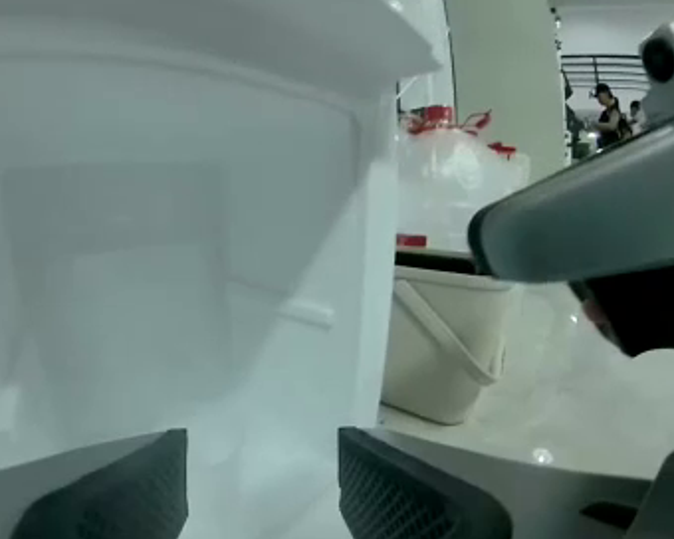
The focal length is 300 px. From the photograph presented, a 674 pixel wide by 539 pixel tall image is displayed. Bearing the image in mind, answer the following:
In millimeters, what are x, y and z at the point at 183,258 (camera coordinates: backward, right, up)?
(-259, -144, 12)

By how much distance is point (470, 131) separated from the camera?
2.023ft

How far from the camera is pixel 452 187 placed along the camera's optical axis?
60.2 centimetres

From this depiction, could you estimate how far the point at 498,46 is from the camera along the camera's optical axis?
1003mm

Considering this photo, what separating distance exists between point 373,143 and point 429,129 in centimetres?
48.0

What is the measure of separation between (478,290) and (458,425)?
210 millimetres

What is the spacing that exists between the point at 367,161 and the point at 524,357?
59.0 cm

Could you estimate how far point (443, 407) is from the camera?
0.407 m

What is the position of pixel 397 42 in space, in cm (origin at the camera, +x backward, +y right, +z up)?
(-14.8, 3.9, 12.4)

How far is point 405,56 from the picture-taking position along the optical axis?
162mm

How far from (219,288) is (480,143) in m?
0.617

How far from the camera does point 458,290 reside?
0.369 meters

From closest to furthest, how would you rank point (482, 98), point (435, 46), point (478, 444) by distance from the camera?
point (435, 46), point (478, 444), point (482, 98)

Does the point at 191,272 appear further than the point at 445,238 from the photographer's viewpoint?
No

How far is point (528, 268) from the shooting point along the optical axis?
85 millimetres

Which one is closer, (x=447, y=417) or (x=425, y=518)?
(x=425, y=518)

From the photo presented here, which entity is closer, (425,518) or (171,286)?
(425,518)

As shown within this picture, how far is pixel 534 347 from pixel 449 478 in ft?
2.327

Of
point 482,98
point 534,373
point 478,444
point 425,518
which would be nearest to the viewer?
point 425,518

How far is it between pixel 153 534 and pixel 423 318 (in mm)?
372

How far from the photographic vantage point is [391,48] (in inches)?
6.05

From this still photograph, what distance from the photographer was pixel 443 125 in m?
0.598

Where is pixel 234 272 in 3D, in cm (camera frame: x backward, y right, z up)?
(-29.3, -10.3, -0.3)
